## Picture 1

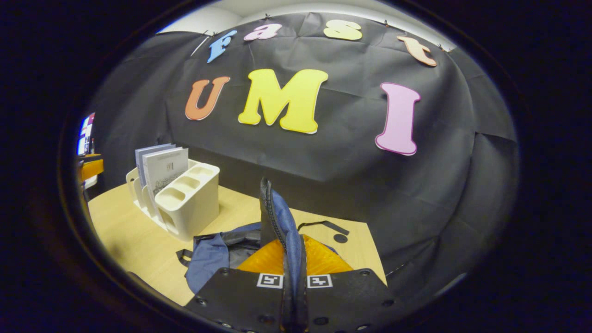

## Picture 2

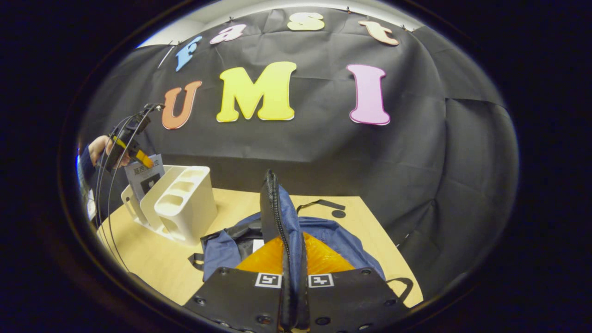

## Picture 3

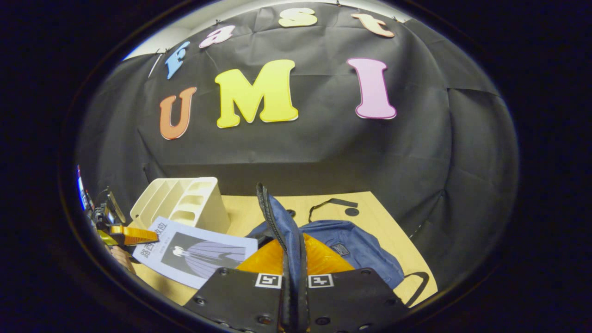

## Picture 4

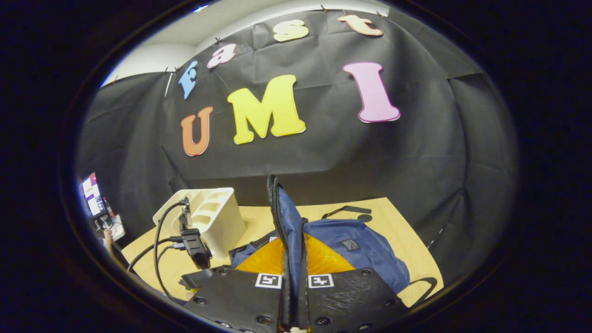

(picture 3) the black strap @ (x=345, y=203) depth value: 60 centimetres
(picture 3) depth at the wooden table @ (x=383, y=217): 48 centimetres
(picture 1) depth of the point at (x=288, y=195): 63 centimetres
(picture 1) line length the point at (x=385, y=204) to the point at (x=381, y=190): 8 centimetres
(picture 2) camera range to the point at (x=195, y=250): 31 centimetres
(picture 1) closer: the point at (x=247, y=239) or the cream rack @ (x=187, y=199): The cream rack @ (x=187, y=199)
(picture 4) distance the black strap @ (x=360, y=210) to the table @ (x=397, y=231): 20 centimetres
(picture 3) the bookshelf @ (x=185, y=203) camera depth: 36 centimetres
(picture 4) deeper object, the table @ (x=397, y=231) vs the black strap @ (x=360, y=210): The black strap
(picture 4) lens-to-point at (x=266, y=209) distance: 71 centimetres
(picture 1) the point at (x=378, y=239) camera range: 57 centimetres
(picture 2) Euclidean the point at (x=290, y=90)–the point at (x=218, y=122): 35 centimetres
